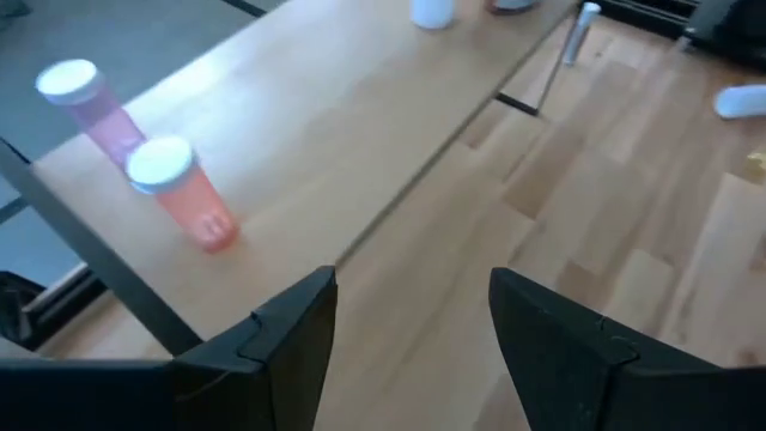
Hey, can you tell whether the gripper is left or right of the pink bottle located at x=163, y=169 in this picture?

right

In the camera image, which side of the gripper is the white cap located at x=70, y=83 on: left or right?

left

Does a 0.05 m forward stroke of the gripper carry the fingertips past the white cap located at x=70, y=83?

nope

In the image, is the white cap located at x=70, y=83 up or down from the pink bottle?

up

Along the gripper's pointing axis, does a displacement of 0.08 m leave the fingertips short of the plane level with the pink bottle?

nope

